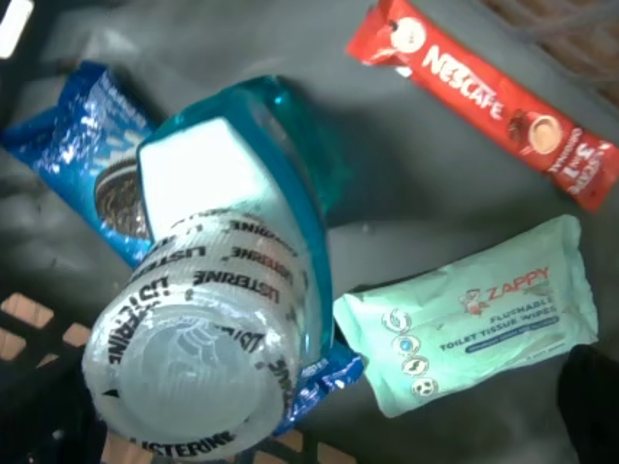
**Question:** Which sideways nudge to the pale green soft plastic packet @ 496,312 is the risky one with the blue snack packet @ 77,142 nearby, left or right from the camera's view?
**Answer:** left

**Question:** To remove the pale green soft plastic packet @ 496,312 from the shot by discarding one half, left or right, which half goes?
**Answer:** right

